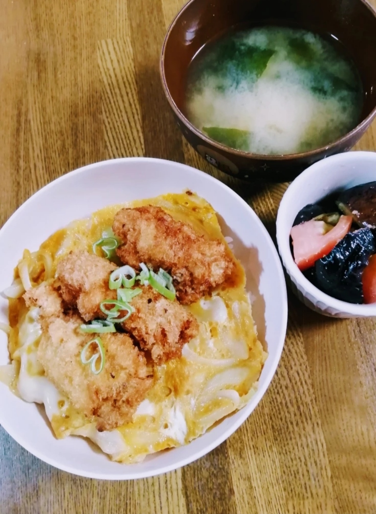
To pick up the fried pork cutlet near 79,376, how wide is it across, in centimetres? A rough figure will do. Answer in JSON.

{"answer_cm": 5}

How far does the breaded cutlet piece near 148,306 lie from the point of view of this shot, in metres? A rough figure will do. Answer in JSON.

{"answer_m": 0.39}

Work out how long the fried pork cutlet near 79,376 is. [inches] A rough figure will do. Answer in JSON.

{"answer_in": 4}

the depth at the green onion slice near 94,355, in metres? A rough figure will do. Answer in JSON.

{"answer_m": 0.38}

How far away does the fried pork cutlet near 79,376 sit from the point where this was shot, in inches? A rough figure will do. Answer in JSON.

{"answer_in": 15}

